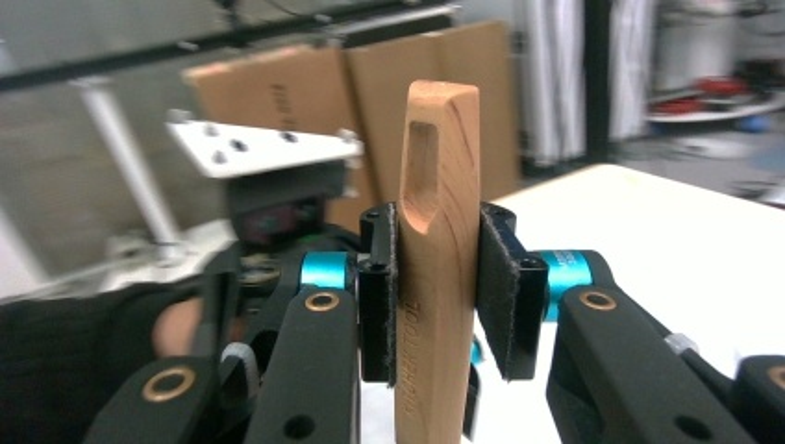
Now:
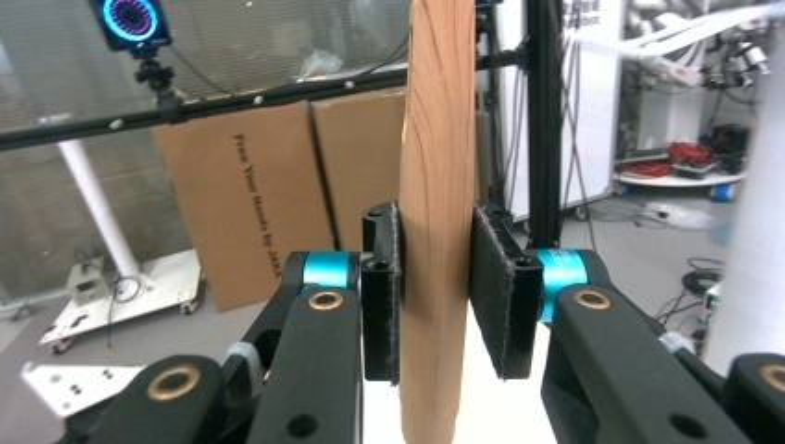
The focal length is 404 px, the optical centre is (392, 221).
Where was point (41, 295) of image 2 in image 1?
[83, 269]
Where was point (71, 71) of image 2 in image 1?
[96, 37]
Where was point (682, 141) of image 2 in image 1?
[709, 75]
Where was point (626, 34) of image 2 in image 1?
out of view
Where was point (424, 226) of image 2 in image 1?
moved
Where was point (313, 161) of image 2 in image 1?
[351, 109]
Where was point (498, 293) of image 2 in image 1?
on the gripper
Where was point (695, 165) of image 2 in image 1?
[724, 99]
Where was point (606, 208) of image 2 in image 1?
[637, 148]
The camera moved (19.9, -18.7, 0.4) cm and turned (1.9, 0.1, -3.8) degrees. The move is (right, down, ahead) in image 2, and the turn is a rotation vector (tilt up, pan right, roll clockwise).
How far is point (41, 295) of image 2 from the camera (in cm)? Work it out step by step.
In image 1: (83, 269)
Lens distortion: small
Corrected for the turn = (83, 269) rotated by (-1.9, -0.1, 3.8) degrees = (78, 262)
Parallax in x = 78 − 41 = 37 px
Pixels from centre = 78 − 392 = -314 px
Depth = (focal length × move right − pixels from centre × move ahead) / parallax = (404 × 19.9 − (-314) × 0.4) / 37 = (8039.6 − (-125.6)) / 37 = 8165.2 / 37 = 220.7 cm
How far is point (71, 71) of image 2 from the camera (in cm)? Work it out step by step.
In image 1: (96, 37)
Lens distortion: small
Corrected for the turn = (96, 37) rotated by (-1.9, -0.1, 3.8) degrees = (112, 34)
Parallax in x = 112 − 71 = 41 px
Pixels from centre = 112 − 392 = -280 px
Depth = (focal length × move right − pixels from centre × move ahead) / parallax = (404 × 19.9 − (-280) × 0.4) / 41 = (8039.6 − (-112)) / 41 = 8151.6 / 41 = 198.8 cm
